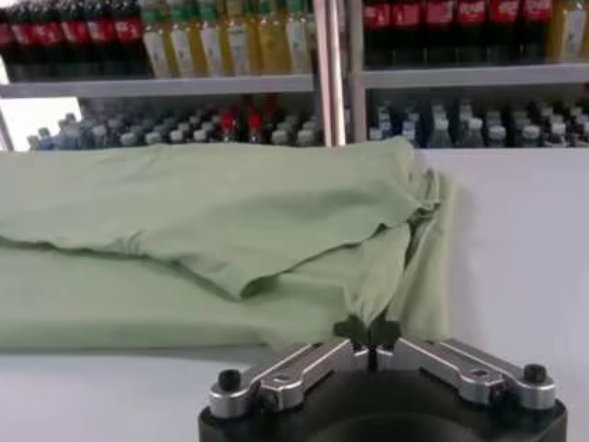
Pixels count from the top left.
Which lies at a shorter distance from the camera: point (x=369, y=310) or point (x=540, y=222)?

point (x=369, y=310)

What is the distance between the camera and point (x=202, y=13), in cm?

114.5

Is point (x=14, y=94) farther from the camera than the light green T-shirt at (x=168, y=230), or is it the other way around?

point (x=14, y=94)

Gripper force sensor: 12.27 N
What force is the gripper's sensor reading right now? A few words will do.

12.27 N

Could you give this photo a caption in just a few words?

Gripper handling fabric near drink shelves

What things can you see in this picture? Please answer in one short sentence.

A green cloth on a white surface, a robot gripper, and shelves of bottled drinks.

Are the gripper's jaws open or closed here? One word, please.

Closed

